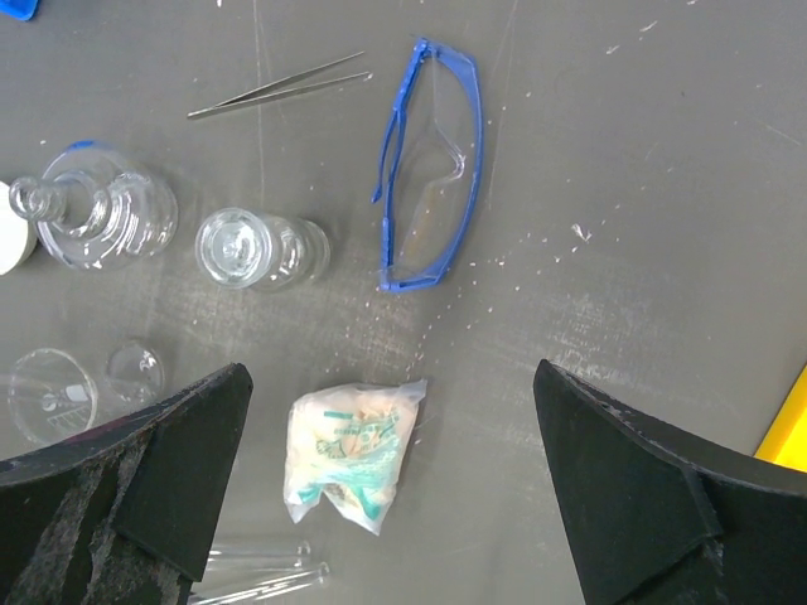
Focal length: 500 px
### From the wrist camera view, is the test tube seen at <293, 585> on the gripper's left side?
Yes.

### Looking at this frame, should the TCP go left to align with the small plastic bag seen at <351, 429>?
Yes.

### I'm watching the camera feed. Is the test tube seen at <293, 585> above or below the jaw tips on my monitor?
Below.

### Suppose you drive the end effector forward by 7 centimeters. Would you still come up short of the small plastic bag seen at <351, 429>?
No.

